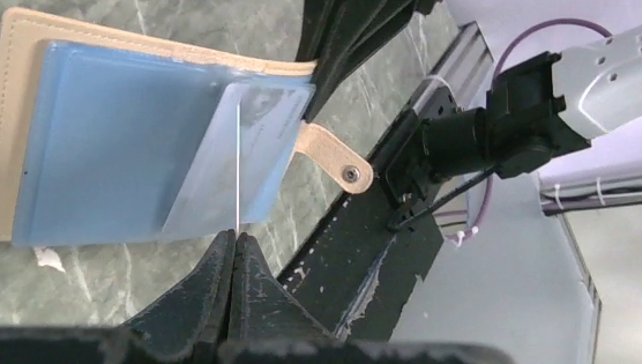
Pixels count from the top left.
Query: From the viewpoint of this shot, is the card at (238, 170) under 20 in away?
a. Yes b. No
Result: a
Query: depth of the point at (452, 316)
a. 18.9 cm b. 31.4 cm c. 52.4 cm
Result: c
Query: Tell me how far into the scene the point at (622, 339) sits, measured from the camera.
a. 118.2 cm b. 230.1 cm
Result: a
